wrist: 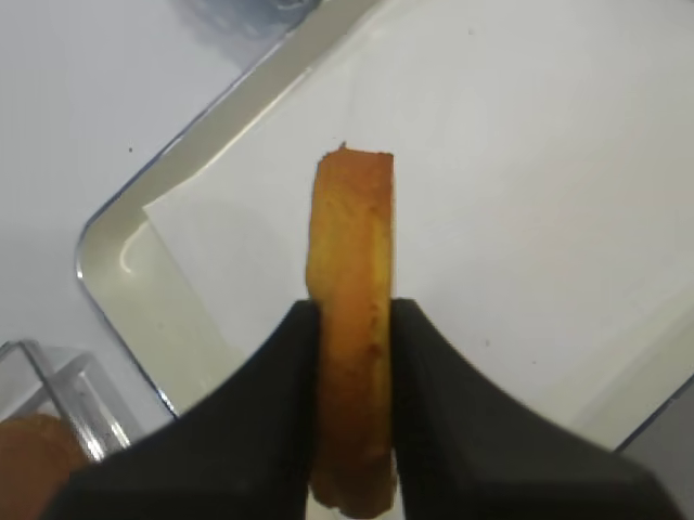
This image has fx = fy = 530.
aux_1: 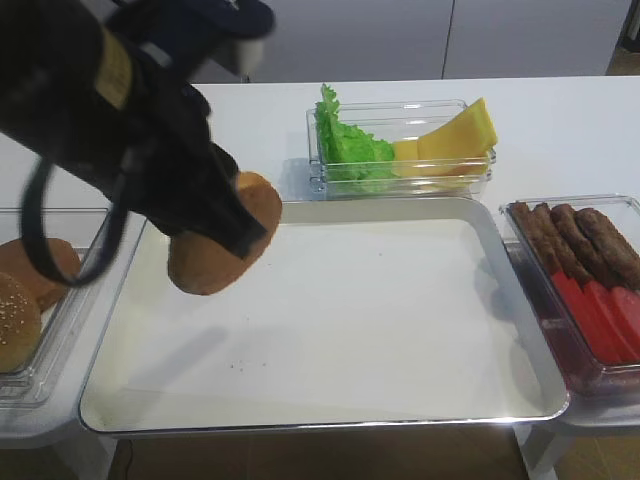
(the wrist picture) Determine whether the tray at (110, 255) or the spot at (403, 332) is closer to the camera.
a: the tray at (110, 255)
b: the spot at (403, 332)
b
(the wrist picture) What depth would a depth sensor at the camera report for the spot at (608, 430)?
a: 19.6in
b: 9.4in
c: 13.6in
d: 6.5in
b
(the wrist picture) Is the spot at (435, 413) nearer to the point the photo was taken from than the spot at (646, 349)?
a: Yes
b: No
a
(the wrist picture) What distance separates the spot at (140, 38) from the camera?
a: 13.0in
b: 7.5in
a
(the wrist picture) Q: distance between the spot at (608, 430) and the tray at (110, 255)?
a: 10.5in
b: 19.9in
a
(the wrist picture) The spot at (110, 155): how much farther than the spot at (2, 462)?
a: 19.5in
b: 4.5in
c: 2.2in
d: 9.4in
c
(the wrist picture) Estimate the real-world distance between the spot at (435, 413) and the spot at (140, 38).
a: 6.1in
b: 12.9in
b
